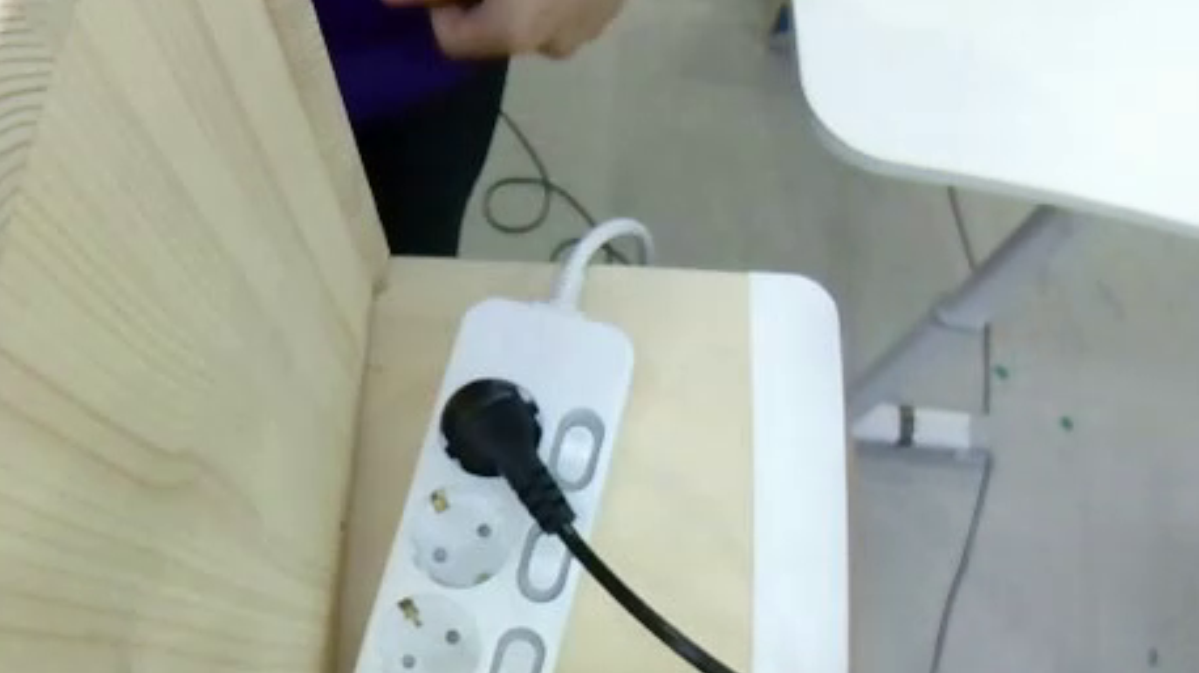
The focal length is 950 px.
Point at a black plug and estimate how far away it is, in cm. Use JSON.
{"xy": [490, 420], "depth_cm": 33.0}
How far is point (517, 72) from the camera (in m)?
1.482
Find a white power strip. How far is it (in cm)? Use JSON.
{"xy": [462, 650], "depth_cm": 33.1}
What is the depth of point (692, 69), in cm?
147.8
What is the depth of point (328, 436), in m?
0.344
